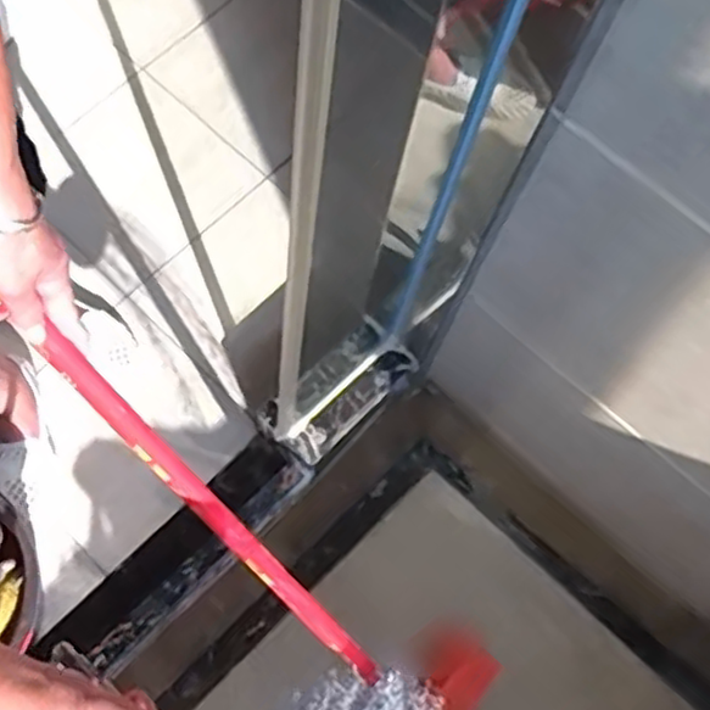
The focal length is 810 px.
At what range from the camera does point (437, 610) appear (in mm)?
1075

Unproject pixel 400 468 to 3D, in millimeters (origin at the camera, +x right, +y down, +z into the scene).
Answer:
(62, 164, 1176)

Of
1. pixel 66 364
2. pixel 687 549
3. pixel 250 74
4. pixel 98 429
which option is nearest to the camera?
pixel 66 364

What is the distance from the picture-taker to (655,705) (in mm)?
1054

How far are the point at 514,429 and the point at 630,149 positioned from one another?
1.650ft

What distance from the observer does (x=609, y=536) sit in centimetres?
110.6

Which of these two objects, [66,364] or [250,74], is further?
[250,74]

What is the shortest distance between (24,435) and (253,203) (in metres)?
0.495

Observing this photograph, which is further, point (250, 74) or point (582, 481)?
point (250, 74)

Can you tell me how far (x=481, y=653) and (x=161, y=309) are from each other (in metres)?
0.661

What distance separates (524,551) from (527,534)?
0.087 ft

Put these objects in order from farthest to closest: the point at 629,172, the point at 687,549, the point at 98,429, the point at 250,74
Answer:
the point at 250,74
the point at 98,429
the point at 687,549
the point at 629,172

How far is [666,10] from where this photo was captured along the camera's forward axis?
575 millimetres

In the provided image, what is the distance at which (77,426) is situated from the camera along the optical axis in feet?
3.635

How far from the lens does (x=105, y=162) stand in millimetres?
1302

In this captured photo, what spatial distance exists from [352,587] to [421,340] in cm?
34.1

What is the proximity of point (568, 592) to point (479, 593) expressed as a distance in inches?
4.59

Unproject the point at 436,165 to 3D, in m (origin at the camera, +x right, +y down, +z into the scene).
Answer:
(0.121, -0.291, 1.327)

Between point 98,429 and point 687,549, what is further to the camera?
point 98,429

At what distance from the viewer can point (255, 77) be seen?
137.2 cm

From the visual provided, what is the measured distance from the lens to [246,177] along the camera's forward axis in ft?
4.293

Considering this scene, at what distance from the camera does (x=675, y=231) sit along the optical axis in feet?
2.268

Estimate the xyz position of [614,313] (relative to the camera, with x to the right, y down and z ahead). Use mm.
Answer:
(241, -36, 816)
